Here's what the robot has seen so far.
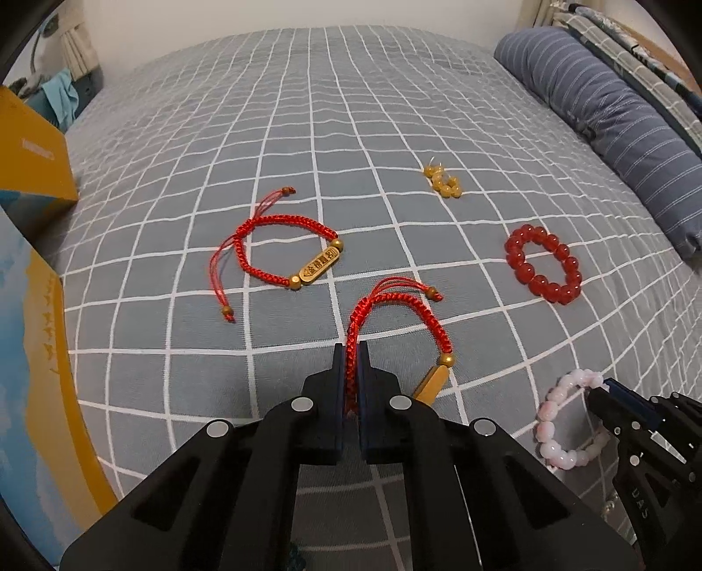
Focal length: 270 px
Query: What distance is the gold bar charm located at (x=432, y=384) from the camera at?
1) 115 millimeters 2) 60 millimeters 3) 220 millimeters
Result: 1)
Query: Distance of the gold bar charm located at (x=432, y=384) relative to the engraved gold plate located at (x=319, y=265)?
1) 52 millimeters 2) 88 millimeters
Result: 2)
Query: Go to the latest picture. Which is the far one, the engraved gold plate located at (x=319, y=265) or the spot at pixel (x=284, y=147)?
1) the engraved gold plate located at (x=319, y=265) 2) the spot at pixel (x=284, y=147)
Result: 2)
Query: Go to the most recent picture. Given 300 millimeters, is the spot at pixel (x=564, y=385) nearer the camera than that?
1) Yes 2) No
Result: 1)
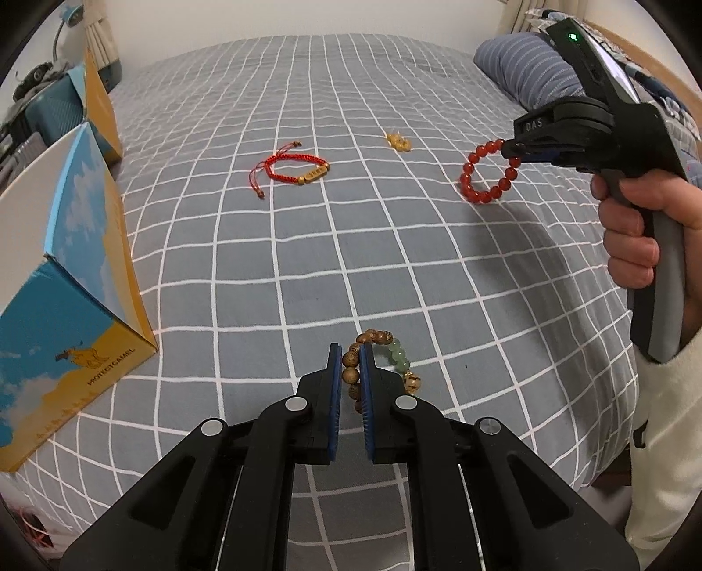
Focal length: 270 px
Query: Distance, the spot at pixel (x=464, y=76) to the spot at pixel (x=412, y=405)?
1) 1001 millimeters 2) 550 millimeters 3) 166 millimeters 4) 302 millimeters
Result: 1)
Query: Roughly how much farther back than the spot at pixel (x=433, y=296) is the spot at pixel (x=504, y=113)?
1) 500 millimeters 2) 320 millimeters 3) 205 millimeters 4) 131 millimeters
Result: 2)
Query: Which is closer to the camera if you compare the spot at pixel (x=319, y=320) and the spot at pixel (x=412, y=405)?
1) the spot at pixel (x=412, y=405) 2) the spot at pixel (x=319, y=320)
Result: 1)
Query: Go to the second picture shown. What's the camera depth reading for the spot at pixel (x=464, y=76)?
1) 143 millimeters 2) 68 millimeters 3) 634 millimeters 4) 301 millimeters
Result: 3)
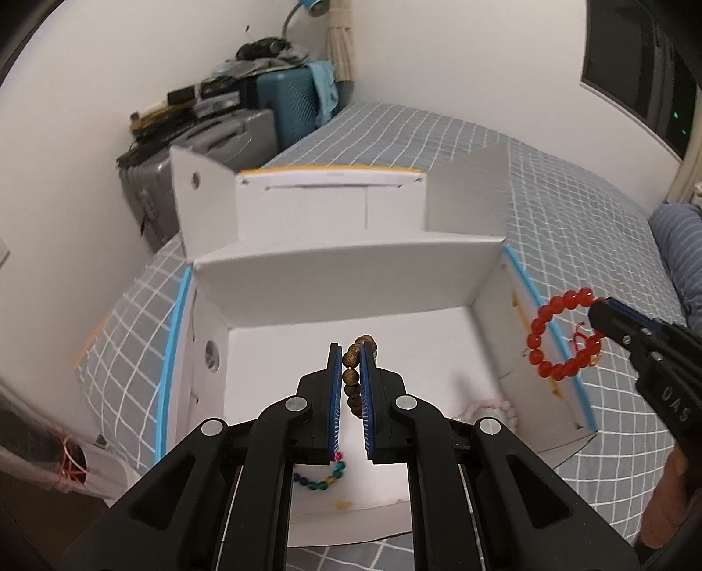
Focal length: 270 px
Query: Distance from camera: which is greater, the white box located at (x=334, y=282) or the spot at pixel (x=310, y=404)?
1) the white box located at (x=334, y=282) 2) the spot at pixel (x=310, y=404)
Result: 1)
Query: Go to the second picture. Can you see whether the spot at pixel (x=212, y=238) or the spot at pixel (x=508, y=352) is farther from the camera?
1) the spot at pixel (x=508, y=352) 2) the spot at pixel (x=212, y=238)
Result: 2)
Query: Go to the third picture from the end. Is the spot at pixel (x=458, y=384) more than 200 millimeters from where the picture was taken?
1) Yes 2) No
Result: 2)
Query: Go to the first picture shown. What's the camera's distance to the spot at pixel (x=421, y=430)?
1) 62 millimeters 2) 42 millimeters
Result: 1)
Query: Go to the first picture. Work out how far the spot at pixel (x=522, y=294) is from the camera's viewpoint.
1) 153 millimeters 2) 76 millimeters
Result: 1)
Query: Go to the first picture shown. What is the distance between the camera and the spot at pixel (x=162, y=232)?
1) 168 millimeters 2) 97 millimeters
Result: 1)
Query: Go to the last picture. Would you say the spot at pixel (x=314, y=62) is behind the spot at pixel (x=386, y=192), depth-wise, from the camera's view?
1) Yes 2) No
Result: 1)
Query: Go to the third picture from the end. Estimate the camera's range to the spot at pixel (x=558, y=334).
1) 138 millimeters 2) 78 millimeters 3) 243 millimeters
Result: 1)
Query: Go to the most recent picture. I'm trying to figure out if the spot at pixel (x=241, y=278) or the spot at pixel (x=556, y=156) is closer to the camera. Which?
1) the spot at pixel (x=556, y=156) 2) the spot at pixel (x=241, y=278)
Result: 2)
